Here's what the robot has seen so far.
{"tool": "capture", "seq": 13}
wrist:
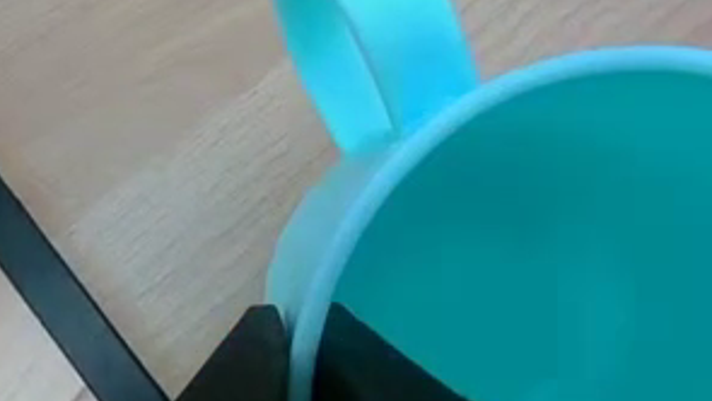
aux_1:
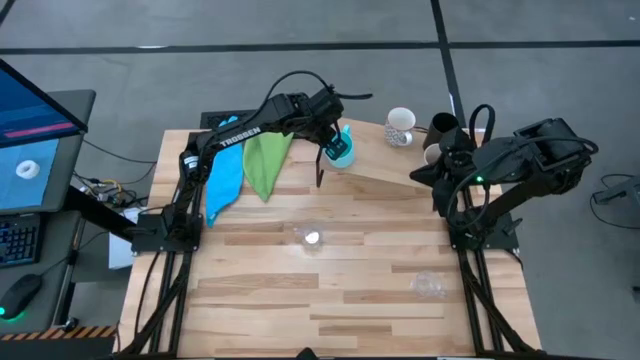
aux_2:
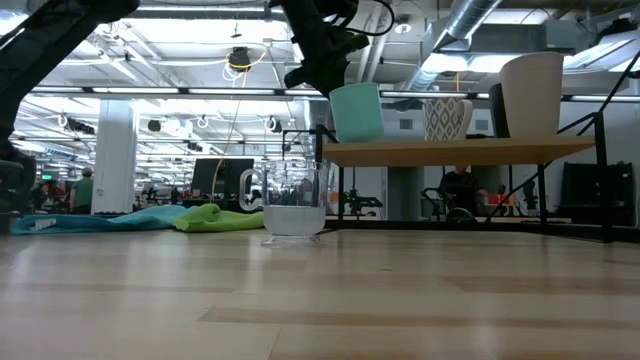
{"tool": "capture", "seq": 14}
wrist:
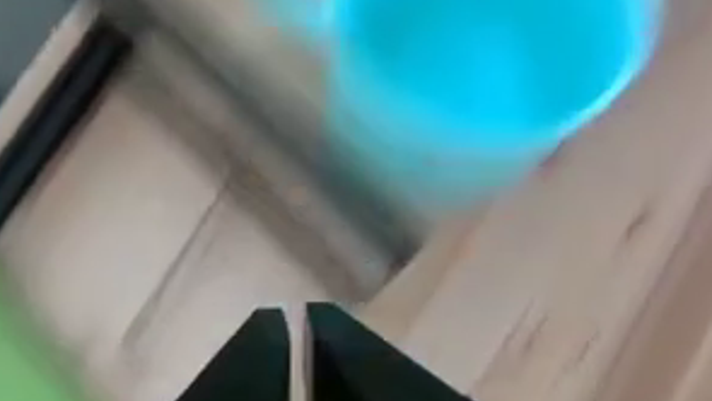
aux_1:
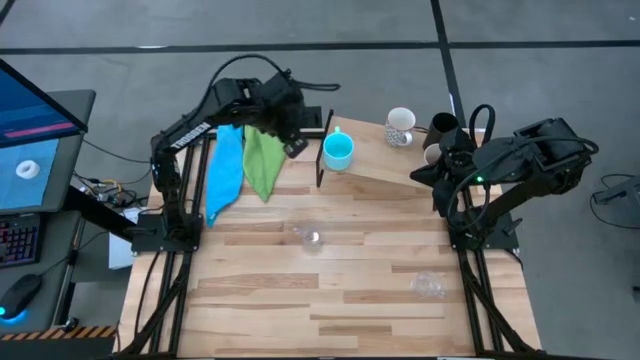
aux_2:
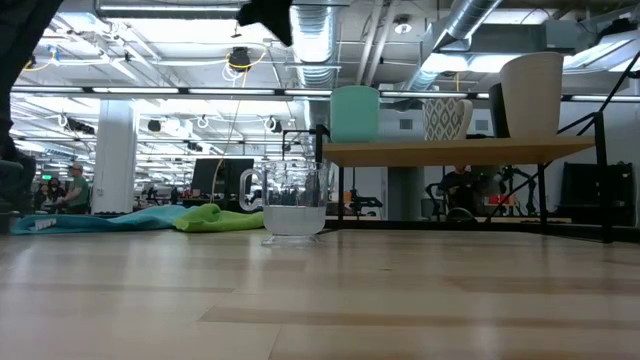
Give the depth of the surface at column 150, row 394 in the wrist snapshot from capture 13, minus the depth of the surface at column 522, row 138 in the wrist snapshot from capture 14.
-7.2 centimetres
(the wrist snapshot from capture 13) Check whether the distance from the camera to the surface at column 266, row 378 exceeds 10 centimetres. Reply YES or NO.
NO
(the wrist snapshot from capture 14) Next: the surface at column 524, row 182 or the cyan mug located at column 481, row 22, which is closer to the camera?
the cyan mug located at column 481, row 22
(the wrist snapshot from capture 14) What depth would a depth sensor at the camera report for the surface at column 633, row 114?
roughly 47.7 centimetres
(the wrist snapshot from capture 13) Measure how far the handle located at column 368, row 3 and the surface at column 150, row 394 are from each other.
roughly 8.8 centimetres
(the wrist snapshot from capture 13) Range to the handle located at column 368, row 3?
roughly 10.1 centimetres
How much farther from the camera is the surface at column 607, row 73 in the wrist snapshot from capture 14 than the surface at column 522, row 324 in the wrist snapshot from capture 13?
7.4 centimetres
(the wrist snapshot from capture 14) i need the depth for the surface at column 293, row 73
roughly 30.5 centimetres
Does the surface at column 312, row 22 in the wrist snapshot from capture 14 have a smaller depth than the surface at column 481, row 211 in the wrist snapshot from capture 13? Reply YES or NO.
NO
